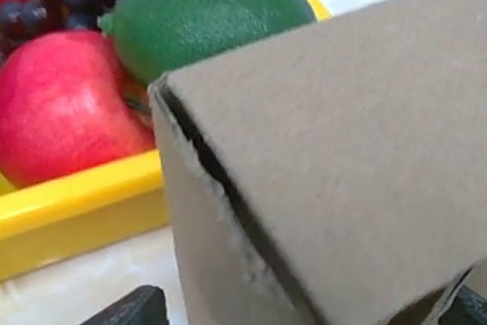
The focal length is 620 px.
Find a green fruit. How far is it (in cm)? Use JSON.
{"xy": [190, 11], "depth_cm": 23.0}
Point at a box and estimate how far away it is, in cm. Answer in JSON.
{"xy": [420, 137], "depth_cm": 10.1}
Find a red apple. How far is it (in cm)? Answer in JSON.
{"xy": [59, 118], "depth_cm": 24.3}
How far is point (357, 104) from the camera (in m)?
0.10
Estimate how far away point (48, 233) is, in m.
0.26
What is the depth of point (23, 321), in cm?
27.0
